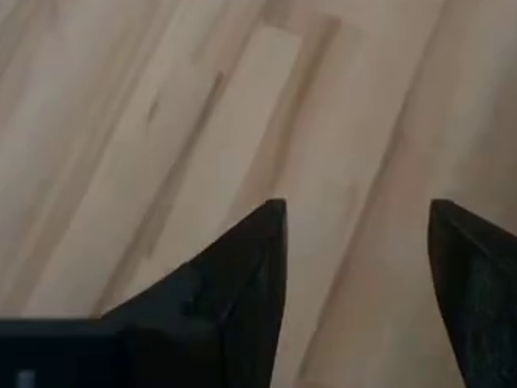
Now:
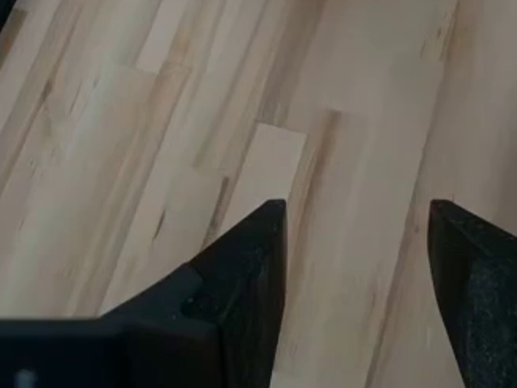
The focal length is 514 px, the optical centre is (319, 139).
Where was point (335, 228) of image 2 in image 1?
[323, 130]
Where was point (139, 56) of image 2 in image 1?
out of view
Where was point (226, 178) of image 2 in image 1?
[221, 73]
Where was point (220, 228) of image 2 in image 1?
[211, 120]
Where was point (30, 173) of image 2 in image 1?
[35, 52]
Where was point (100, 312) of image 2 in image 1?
[89, 187]
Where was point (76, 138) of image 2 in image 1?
[81, 23]
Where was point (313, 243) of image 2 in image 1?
[300, 141]
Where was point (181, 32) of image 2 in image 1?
out of view
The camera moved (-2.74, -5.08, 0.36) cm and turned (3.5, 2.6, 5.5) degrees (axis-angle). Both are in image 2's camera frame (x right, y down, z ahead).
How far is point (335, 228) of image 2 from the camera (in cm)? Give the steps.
Same point in image 1: (323, 130)
Lens distortion: small
Corrected for the turn = (323, 130) rotated by (-3.5, -2.6, -5.5) degrees = (300, 162)
Disparity in y = 162 - 228 = -66 px
Pixels from centre = 162 - 139 = 23 px
Depth = (focal length × move down - pixels from centre × move ahead) / disparity = (514 × (-5.08) - 23 × 0.36) / (-66) = (-2611.12 - 8.28) / (-66) = -2619.4 / (-66) = 39.7 cm
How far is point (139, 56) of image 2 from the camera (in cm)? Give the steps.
Same point in image 1: out of view, so can't triangulate
Depth ≈ 44.3 cm
